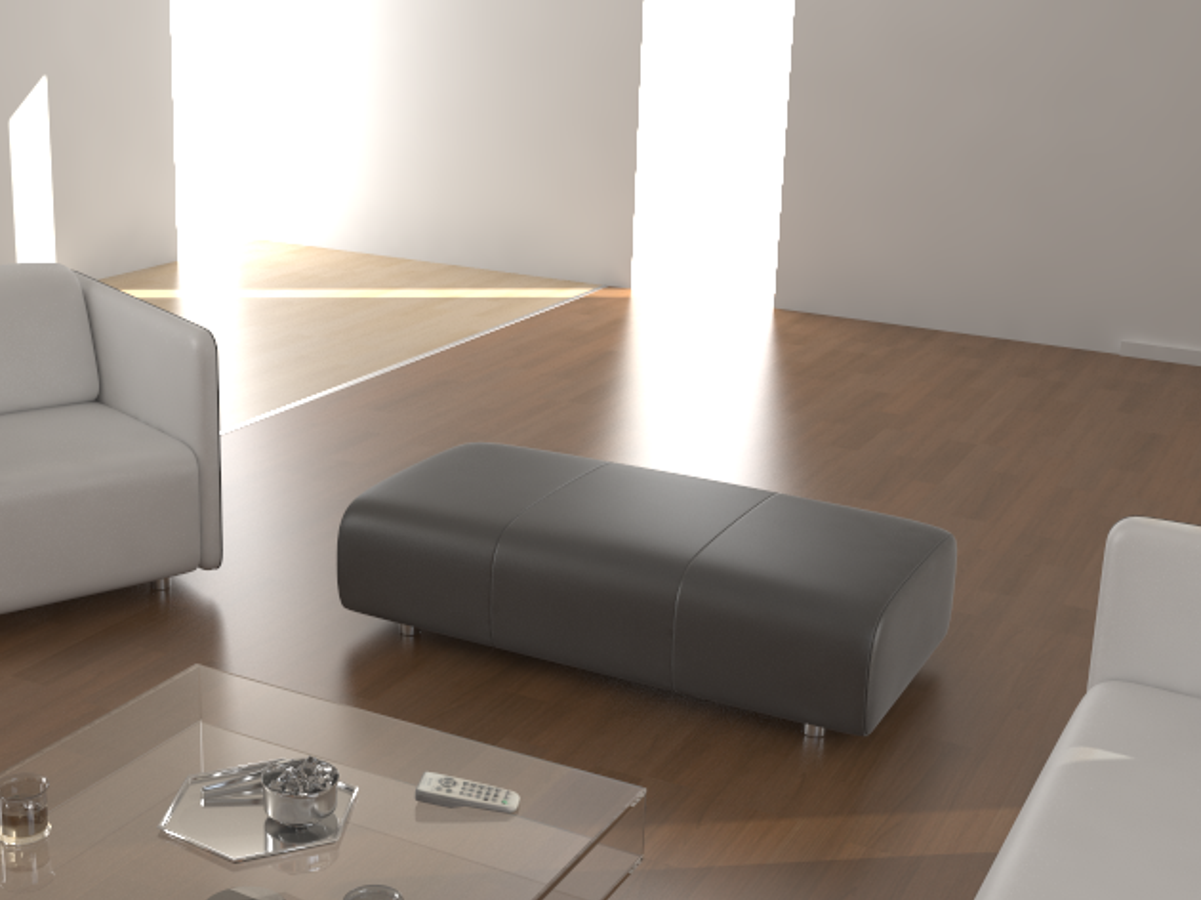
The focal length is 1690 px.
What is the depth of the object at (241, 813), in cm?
256.7
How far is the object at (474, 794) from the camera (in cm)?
261.3
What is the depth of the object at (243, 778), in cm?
262.3
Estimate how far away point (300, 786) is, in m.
2.513
